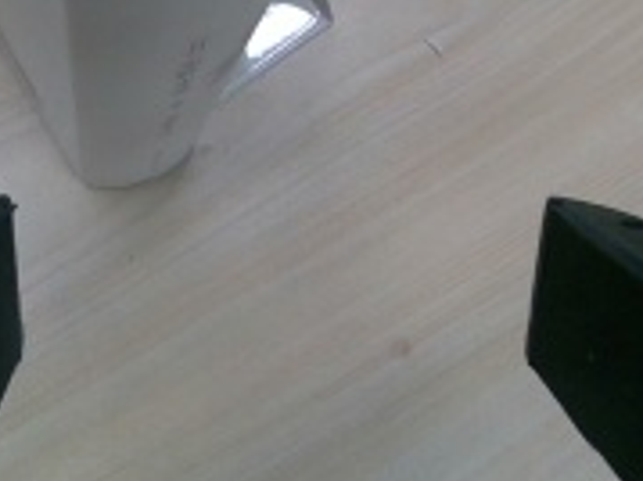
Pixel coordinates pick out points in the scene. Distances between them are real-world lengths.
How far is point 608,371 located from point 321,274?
0.153 m

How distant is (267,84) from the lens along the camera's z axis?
0.244m

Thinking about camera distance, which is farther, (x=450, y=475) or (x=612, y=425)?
(x=450, y=475)

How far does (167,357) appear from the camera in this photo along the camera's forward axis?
22.5 cm

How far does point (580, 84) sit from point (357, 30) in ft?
0.262

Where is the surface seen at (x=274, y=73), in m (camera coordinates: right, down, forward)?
(-0.015, -0.053, 0.245)

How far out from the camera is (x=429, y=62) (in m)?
0.262

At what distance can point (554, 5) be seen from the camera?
0.280 m

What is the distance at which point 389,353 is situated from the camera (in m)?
0.245

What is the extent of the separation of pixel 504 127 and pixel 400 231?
5.2 cm

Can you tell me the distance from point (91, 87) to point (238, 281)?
0.094 m

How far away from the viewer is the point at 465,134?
263 mm

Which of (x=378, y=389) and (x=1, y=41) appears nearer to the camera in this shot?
(x=1, y=41)

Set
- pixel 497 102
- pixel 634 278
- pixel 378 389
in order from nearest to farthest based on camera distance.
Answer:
pixel 634 278
pixel 378 389
pixel 497 102

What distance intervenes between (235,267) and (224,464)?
57 millimetres

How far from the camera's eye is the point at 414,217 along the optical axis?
254mm

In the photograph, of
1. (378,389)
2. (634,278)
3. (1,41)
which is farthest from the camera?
(378,389)

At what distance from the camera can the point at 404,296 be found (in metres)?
0.249

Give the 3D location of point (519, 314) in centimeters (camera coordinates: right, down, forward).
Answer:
(6.1, 2.3, 26.0)

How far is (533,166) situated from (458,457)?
0.316ft

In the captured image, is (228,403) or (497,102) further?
(497,102)

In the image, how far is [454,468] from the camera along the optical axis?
24.7 centimetres

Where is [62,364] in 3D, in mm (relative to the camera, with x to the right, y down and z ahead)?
(-74, 35, 216)
